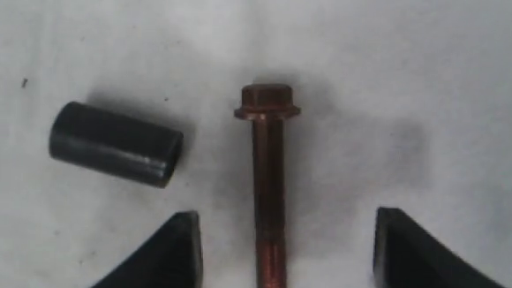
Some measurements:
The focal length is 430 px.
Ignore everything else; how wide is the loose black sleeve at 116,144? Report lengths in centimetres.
A grasp on the loose black sleeve at 116,144 requires a jaw opening of about 2 cm.

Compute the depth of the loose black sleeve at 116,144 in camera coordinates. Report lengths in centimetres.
The depth of the loose black sleeve at 116,144 is 13 cm.

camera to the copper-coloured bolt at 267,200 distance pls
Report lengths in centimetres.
From where the picture was taken, the copper-coloured bolt at 267,200 is about 13 cm away.

